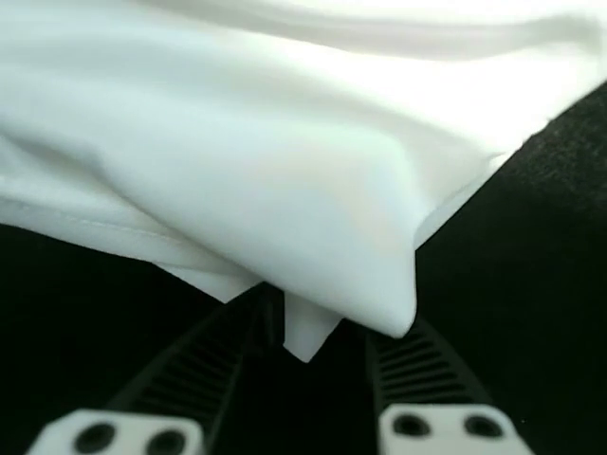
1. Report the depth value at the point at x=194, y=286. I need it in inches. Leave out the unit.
5
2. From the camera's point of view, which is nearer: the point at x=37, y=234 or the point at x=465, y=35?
point at x=465, y=35
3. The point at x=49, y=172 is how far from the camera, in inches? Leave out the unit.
5
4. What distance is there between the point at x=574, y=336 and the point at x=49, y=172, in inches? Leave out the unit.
7
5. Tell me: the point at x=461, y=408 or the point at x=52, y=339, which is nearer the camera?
point at x=461, y=408
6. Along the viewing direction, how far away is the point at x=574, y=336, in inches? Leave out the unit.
5
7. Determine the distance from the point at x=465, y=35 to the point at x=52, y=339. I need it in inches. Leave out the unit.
6
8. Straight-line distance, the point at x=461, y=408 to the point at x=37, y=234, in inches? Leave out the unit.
5
